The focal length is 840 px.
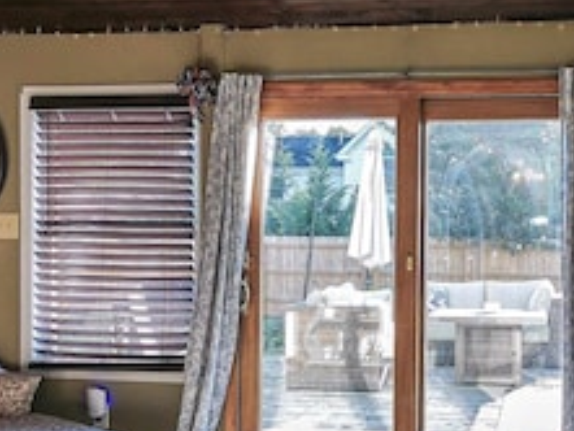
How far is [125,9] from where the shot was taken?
4.86 metres

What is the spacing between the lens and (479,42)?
436cm

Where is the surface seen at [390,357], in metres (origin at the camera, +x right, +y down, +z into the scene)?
(0.57, 0.77, 4.49)

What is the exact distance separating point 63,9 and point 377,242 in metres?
2.14

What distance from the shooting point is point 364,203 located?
453 centimetres

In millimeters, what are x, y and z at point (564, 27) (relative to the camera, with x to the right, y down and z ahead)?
(1444, -984, 4224)

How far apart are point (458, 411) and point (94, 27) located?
2949 millimetres

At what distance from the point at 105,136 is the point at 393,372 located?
82.8 inches

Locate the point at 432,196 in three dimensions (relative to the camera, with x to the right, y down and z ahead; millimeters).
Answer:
(787, -106, 4448)

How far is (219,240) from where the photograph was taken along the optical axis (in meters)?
4.62

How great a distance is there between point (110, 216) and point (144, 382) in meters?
0.95

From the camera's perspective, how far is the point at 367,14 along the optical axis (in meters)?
4.50

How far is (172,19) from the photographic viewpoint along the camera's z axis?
4.87 m

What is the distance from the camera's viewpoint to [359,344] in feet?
15.0

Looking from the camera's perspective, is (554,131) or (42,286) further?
(42,286)

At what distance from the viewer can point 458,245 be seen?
4381 mm

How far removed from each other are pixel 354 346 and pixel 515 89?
5.35 feet

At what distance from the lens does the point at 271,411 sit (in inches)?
185

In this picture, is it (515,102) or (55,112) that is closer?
(515,102)

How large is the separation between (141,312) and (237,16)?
172 centimetres
